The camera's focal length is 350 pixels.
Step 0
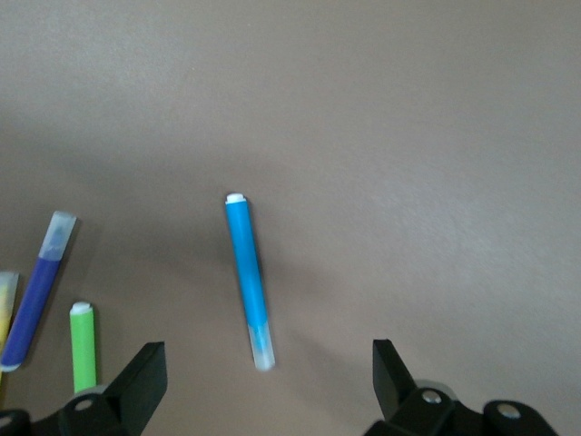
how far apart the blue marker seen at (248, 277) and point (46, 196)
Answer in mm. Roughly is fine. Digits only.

170

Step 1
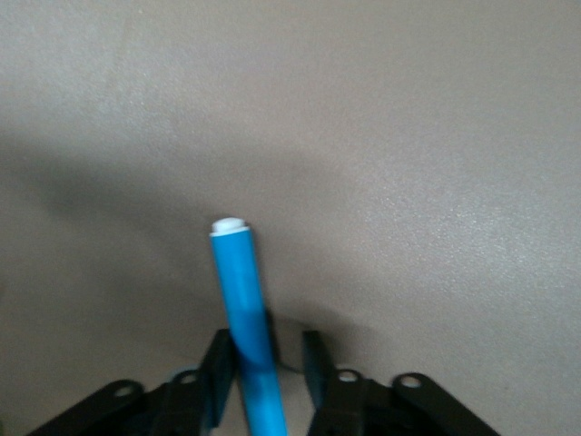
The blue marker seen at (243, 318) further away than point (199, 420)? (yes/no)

Yes.

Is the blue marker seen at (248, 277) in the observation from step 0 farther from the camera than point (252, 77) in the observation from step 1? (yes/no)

Yes.

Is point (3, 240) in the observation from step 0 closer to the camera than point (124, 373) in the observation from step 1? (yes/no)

No.

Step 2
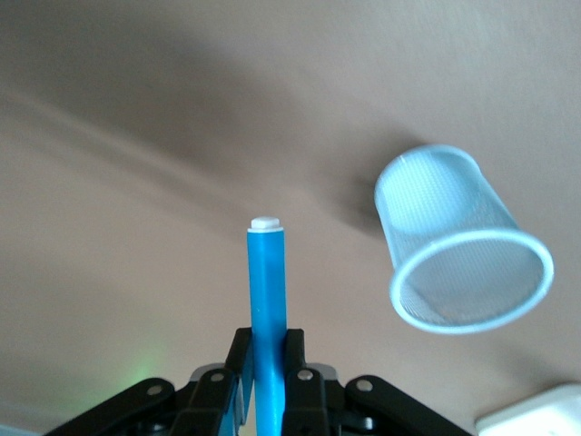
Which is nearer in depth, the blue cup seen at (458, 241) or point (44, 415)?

blue cup seen at (458, 241)

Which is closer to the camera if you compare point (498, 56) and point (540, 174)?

point (498, 56)

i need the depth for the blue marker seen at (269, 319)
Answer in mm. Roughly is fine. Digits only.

144

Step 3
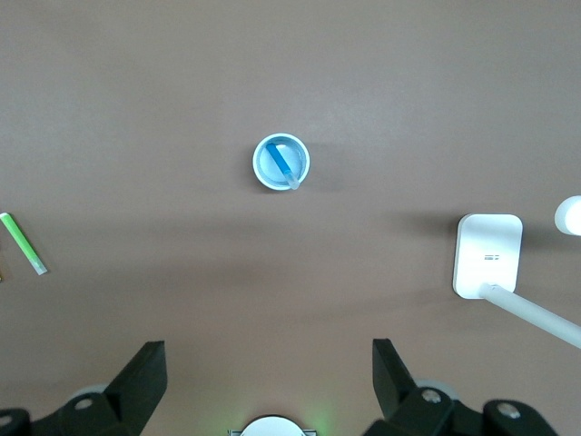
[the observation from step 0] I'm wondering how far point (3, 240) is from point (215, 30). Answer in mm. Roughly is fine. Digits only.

231

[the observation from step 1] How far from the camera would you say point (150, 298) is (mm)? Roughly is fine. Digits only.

158

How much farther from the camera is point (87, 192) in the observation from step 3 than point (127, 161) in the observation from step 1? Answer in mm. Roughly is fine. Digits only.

499

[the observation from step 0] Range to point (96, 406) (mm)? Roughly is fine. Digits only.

102

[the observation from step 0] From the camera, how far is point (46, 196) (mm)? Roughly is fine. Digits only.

270

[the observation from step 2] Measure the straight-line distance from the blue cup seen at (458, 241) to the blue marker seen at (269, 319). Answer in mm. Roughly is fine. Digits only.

106

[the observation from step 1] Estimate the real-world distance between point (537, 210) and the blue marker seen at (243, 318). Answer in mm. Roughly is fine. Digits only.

130

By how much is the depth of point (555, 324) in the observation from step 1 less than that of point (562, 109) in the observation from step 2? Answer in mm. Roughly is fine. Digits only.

84

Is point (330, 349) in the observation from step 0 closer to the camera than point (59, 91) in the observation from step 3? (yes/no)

Yes.

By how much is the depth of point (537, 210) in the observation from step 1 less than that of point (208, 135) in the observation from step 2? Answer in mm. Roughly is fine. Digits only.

111

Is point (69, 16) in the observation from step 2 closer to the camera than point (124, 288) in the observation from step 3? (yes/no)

Yes.

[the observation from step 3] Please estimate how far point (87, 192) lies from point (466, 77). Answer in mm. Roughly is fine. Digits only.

731

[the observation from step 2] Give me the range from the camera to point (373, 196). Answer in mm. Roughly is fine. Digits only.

281

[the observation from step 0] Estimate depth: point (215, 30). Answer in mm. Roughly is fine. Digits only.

255

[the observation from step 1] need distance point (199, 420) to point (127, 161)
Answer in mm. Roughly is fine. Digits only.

113

